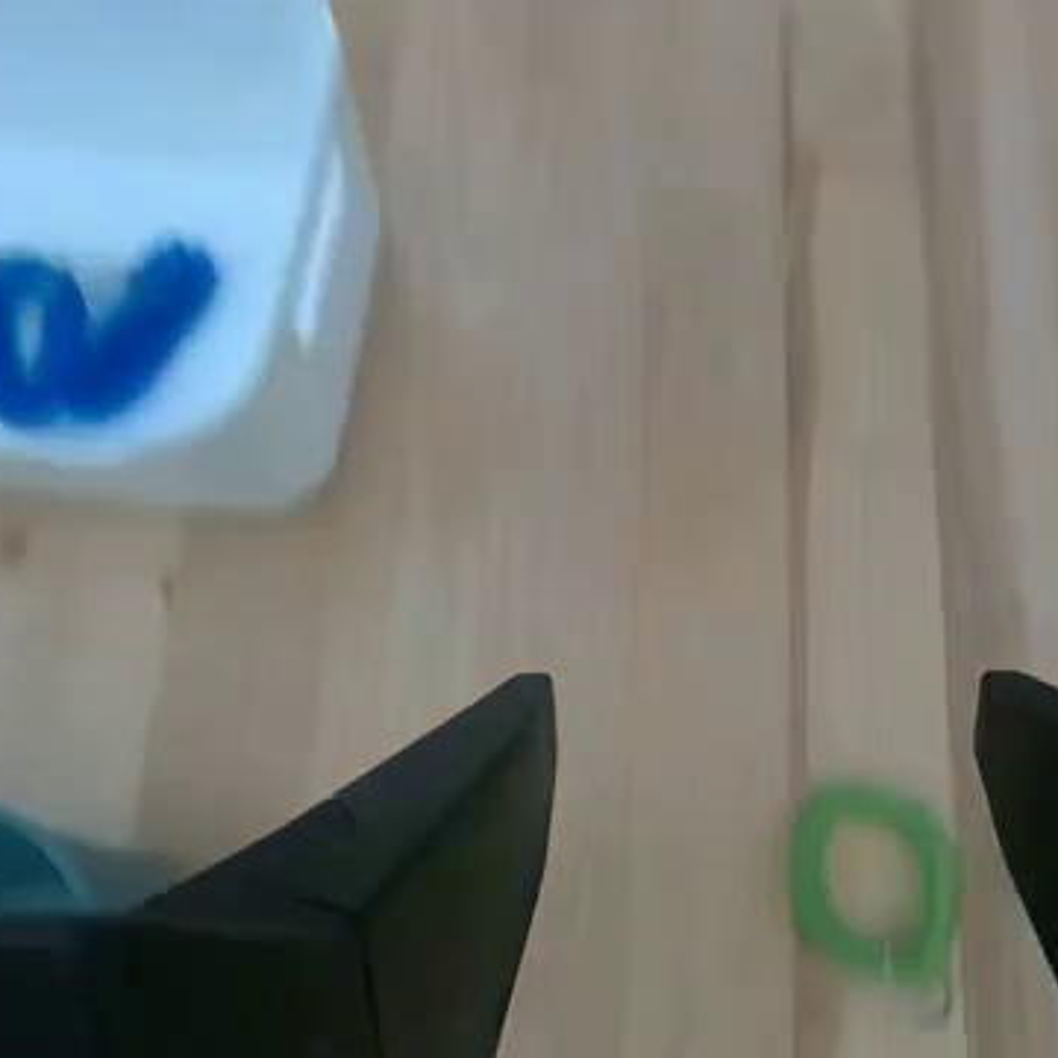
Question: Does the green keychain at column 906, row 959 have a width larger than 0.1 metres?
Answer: No.

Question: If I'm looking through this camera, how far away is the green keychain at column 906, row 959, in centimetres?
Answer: 25.0 centimetres from the camera.

